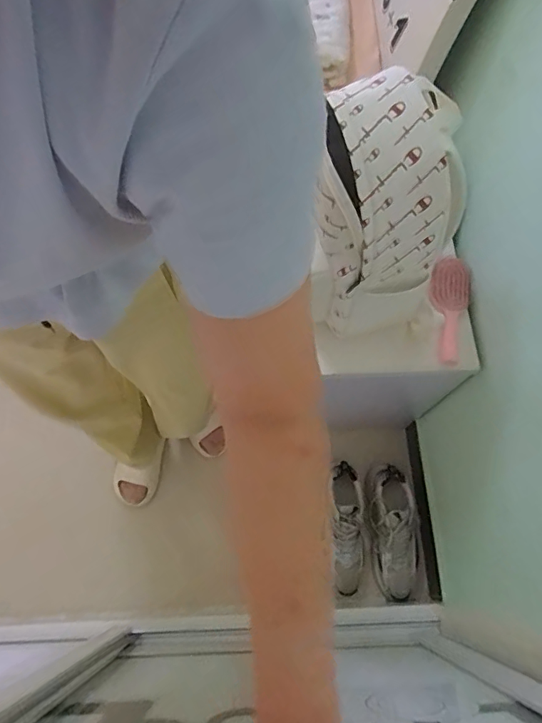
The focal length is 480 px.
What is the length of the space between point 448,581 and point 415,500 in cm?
19.7

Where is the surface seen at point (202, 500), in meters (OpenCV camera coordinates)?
(-0.184, 0.378, 1.312)

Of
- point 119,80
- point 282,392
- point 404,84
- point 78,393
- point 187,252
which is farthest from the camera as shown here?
point 78,393

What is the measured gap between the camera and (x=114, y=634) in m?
1.016

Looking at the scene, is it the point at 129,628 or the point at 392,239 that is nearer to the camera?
the point at 392,239

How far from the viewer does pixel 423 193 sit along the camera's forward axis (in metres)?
0.616

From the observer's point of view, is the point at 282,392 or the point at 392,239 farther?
the point at 392,239

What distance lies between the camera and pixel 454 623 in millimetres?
1014

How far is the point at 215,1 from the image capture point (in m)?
0.159

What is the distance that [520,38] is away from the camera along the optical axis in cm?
72.8

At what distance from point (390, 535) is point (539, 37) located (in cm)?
95.7

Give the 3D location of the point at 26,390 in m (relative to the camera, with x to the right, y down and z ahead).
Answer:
(-0.403, 0.047, 0.796)

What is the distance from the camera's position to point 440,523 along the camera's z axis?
1.099 meters

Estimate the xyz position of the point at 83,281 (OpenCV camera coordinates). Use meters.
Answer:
(-0.173, -0.074, 0.448)

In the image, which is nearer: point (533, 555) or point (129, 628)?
point (533, 555)

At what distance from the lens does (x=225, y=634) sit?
1.009 metres

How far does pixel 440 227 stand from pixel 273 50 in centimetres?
52.7

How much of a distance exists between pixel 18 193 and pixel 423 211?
52.3 cm

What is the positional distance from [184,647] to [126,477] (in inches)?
15.99

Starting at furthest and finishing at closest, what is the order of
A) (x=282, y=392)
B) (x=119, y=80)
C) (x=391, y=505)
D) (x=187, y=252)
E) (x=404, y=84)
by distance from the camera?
1. (x=391, y=505)
2. (x=404, y=84)
3. (x=282, y=392)
4. (x=187, y=252)
5. (x=119, y=80)

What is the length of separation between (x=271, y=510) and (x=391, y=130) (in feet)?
1.625

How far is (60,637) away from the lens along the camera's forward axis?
3.314 ft

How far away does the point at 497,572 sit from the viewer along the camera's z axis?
0.933m
